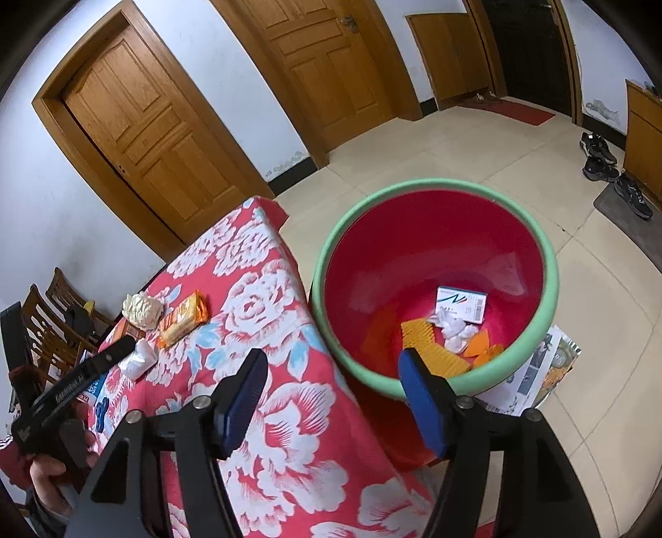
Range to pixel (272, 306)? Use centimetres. 22.8 cm
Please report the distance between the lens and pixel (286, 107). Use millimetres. 1296 mm
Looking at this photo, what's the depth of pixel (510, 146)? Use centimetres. 101.6 cm
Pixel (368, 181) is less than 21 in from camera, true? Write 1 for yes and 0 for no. 0
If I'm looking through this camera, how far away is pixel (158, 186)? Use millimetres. 1486 mm
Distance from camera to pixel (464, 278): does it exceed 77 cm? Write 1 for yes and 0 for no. 0
